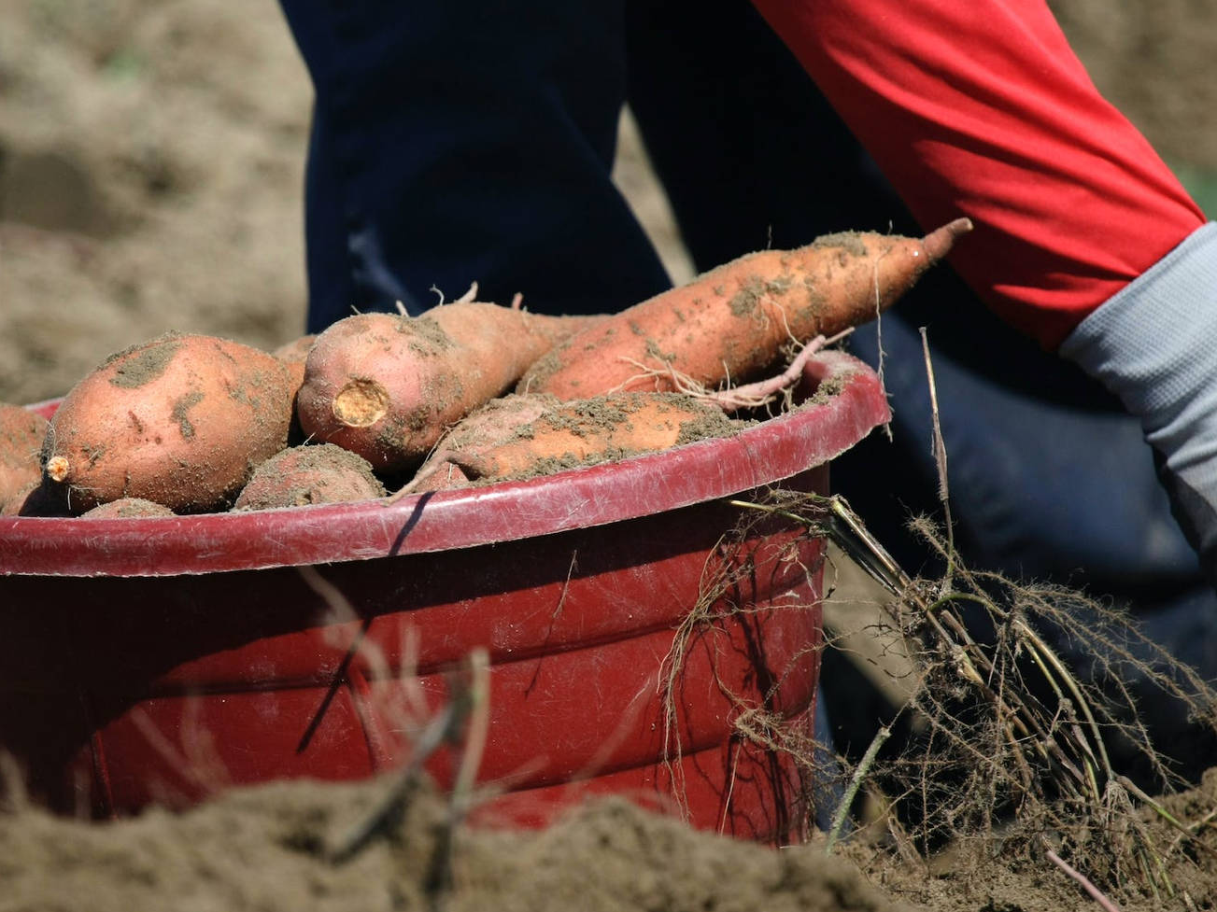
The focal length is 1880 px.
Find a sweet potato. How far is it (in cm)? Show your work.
Position in the image: (740, 316)
Edges: (521, 388), (969, 227)
Apparent size = √((969 - 521)² + (388 - 227)²) = 476 px
Actual size ≈ 22.1 cm
Depth = focal length × actual size / apparent size = 1880 × 22.1 / 476 = 87.3 cm
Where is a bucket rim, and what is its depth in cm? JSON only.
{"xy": [354, 522], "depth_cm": 69.7}
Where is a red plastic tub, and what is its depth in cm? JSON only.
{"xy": [390, 633], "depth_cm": 71.9}
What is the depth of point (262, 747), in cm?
73.7
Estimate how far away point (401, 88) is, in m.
1.004
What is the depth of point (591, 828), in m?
0.640
